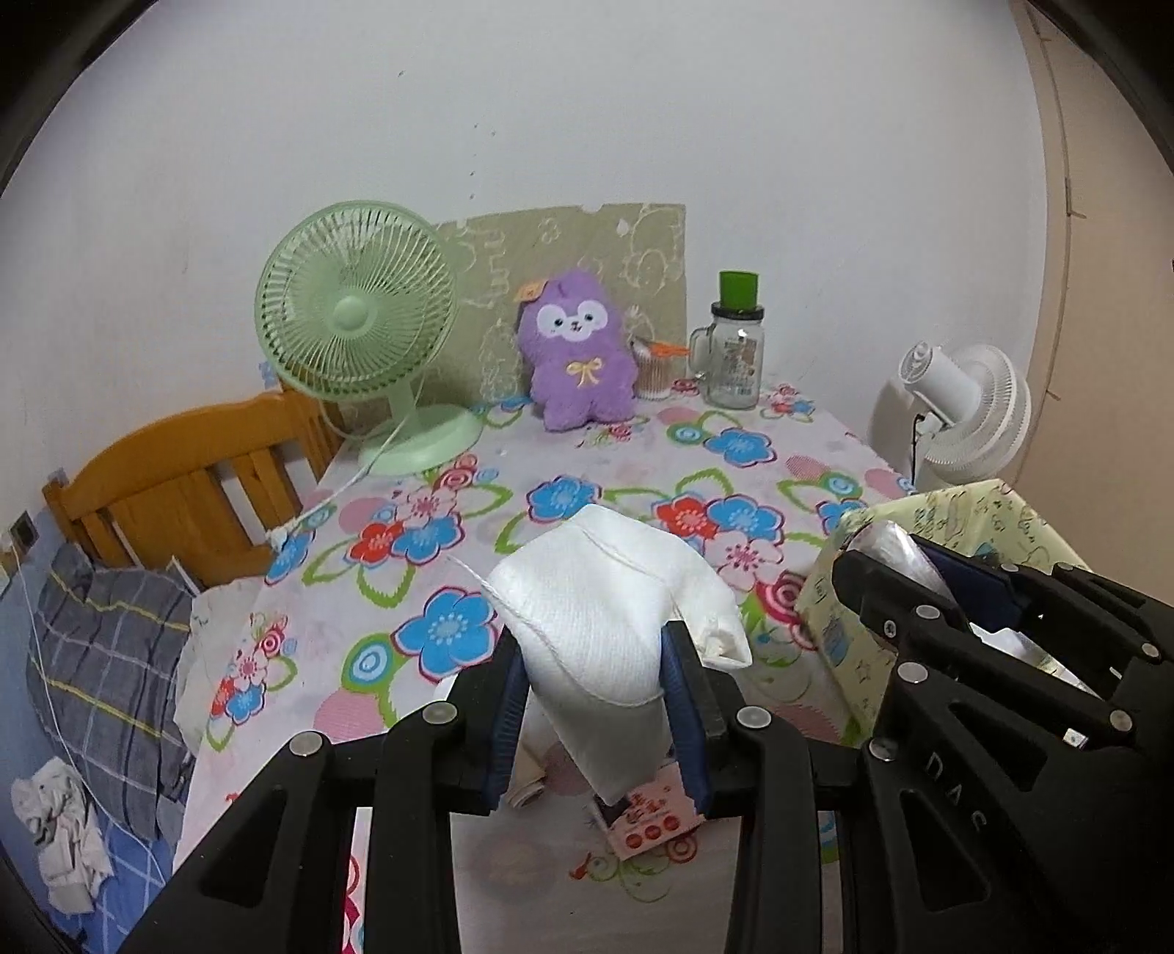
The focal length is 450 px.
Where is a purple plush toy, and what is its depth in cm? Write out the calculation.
Position in the image: (574, 351)
Edge pixels: (526, 362), (626, 339)
Size in pixels = √((626 - 526)² + (362 - 339)²) = 103 px
Physical size ≈ 13.4 cm
Distance = focal length × physical size / size in pixels = 450 × 13.4 / 103 = 58.5 cm
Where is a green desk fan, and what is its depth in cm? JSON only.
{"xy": [359, 330], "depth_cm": 36.8}
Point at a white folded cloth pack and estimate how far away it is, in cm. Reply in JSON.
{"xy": [607, 609], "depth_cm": 11.6}
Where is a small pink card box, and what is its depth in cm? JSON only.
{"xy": [653, 818], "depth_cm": 19.5}
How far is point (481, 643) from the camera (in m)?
0.309
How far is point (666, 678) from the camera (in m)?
0.105
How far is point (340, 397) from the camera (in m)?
0.420
